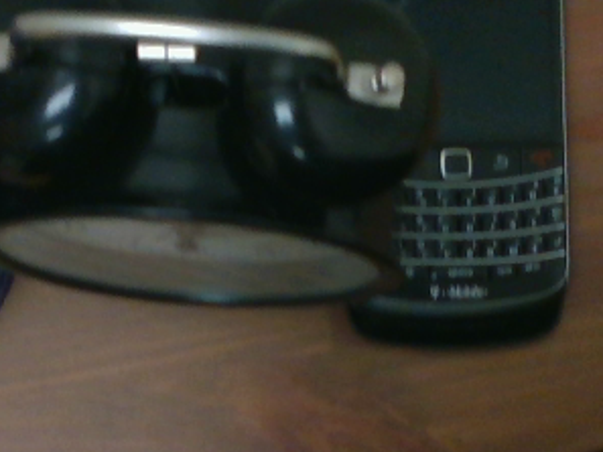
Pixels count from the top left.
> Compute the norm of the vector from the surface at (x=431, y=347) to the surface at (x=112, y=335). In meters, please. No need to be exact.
Approx. 0.09 m.
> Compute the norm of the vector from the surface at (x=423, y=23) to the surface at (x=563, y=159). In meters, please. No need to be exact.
Approx. 0.06 m.
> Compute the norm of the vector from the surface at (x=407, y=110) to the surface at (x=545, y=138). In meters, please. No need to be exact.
Approx. 0.12 m.
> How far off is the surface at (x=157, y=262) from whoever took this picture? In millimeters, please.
Approx. 300 mm.
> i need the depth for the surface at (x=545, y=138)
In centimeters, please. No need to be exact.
Approx. 36 cm.
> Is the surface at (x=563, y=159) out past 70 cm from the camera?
No.
